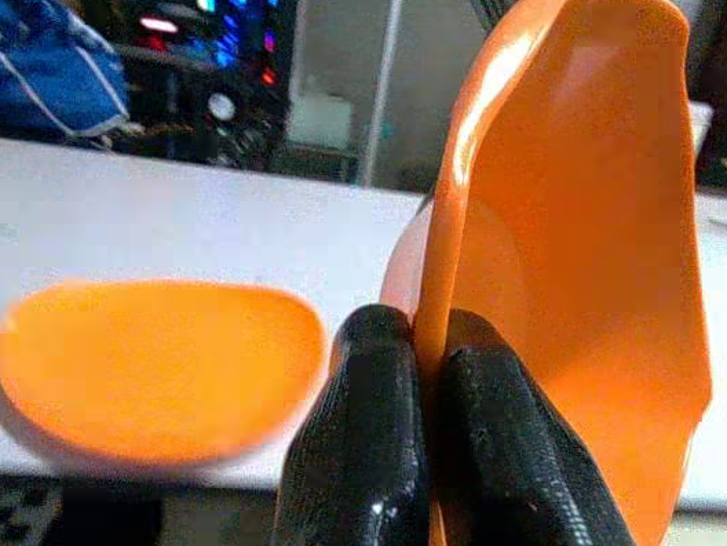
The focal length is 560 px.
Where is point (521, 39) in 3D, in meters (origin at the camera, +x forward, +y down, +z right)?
(0.095, -0.039, 0.027)

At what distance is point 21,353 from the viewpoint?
1.140ft

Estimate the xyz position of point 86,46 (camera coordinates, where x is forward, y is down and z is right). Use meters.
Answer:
(1.016, -0.405, -0.496)

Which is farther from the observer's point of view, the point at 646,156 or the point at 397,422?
the point at 646,156

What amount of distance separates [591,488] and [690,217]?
15.3 centimetres

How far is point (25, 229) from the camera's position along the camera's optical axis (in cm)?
55.0

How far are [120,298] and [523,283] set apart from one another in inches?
13.37

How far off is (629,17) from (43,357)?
35.7 cm

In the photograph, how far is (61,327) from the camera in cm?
38.2

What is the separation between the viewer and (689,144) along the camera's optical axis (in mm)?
169

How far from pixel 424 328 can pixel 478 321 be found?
0.034ft

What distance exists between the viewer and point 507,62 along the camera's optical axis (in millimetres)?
91

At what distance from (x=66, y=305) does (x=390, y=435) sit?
16.06 inches

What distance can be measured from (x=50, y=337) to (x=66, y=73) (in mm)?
767

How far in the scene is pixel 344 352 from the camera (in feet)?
0.242

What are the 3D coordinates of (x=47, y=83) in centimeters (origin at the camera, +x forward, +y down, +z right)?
(95.2, -31.7, -52.9)

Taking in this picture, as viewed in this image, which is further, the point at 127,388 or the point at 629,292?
the point at 127,388

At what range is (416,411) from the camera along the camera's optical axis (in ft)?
0.212

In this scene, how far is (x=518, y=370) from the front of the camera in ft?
0.237

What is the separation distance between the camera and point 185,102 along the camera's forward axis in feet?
3.994

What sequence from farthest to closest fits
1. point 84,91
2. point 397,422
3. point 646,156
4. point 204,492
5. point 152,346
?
point 84,91 > point 152,346 > point 204,492 > point 646,156 > point 397,422

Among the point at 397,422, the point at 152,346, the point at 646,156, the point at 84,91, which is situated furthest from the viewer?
the point at 84,91

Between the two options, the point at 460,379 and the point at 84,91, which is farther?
the point at 84,91
